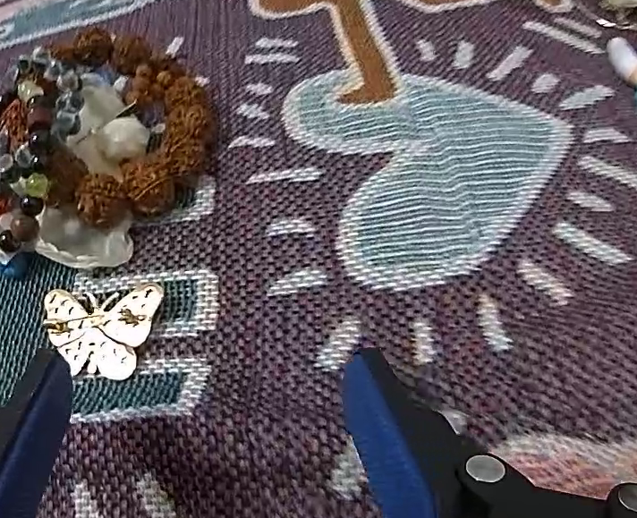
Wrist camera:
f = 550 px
Am I right that the spot at pixel <429, 436> is closer to the camera than the spot at pixel <485, 402>, or not? Return a boolean.
true

Which of these two is further from the camera: the spot at pixel <375, 299>, the spot at pixel <445, 114>?
the spot at pixel <445, 114>

what depth is the spot at pixel <76, 314> at
Use centimetres.
approximately 16.0 cm

What's the distance to the spot at pixel <360, 19> from the camera position? Use centimetres.
approximately 25.8 cm

Kindly provide the distance between the spot at pixel <360, 19> and the spot at pixel <429, 436>. Use centimetres.
approximately 22.5 cm

